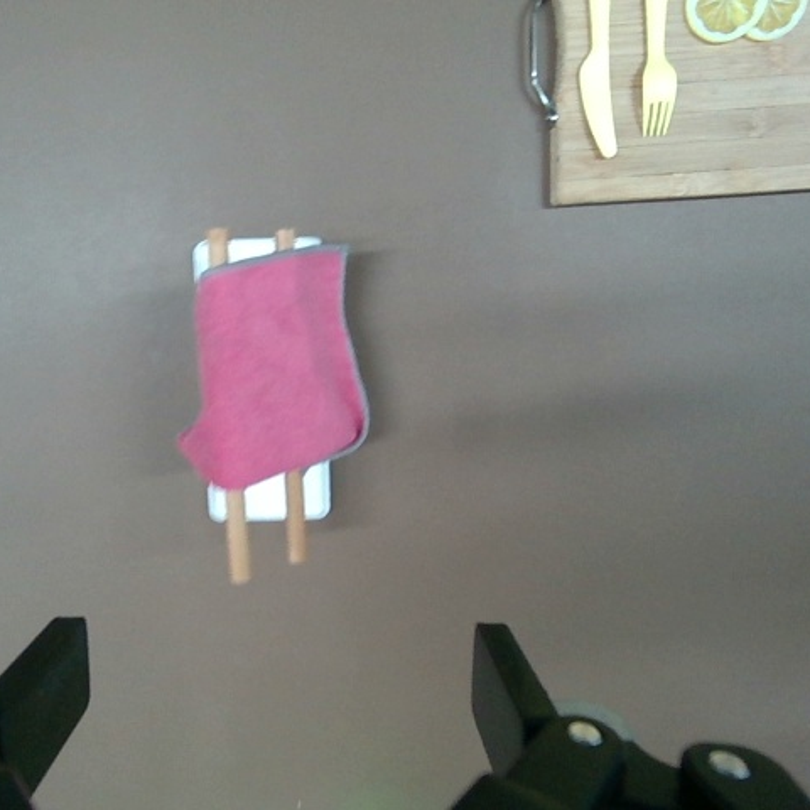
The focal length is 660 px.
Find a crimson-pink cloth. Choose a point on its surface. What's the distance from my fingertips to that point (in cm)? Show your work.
Where the fingertips would meet: pixel (283, 659), depth ≈ 16.4 cm
Crimson-pink cloth: pixel (279, 378), depth ≈ 44.5 cm
Ahead = object depth − fingertip depth = 44.5 − 16.4 = 28.1 cm
Right of the fingertips ≈ -2.0 cm
Down from the fingertips ≈ -8.5 cm
Distance = √(ahead² + right² + down²) = √(28.1² + (-2.0)² + (-8.5)²) = 29.4 cm
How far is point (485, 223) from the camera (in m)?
0.540
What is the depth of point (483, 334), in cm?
55.8
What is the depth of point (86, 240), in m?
0.537
